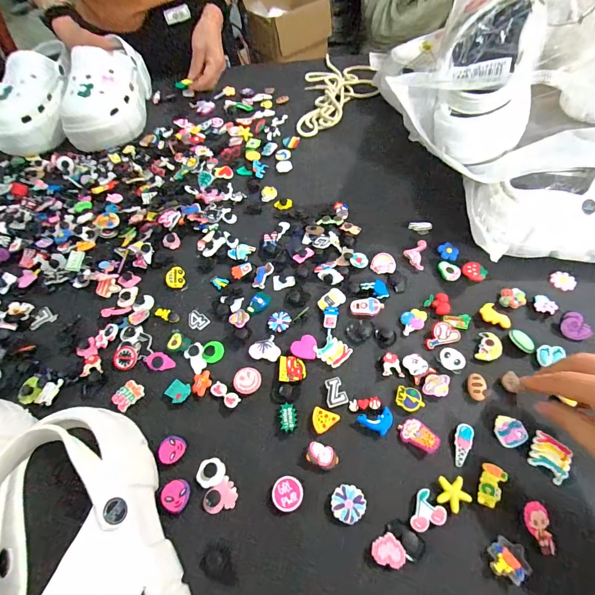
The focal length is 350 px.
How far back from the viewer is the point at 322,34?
6.700 feet

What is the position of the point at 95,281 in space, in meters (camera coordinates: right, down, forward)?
(-0.249, -0.020, 0.426)

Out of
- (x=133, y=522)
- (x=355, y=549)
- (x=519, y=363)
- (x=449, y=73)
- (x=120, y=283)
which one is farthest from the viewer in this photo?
(x=120, y=283)

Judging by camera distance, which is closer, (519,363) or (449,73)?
(519,363)

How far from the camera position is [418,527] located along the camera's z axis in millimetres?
263

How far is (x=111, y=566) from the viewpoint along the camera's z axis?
209mm

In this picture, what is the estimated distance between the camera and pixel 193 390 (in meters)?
0.338

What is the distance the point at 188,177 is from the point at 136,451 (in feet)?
1.319

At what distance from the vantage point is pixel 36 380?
13.99 inches

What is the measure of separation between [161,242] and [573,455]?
48.1 centimetres

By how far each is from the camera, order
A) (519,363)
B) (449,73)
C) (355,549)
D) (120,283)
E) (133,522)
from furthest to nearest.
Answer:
1. (120,283)
2. (449,73)
3. (519,363)
4. (355,549)
5. (133,522)

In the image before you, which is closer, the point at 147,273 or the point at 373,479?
the point at 373,479

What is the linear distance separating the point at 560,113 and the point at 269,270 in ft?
1.227

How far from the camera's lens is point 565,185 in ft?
1.138

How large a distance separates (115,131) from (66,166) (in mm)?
97

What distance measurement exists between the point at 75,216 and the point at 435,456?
54.3 centimetres

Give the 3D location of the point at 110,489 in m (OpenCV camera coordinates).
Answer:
(-0.127, 0.131, 0.236)

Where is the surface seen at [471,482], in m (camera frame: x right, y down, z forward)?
(0.141, 0.149, 0.280)

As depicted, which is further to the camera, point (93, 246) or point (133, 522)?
point (93, 246)

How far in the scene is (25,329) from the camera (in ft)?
1.309

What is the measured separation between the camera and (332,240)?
429mm

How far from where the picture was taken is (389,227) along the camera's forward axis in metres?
0.453

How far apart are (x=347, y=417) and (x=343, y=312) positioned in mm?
112
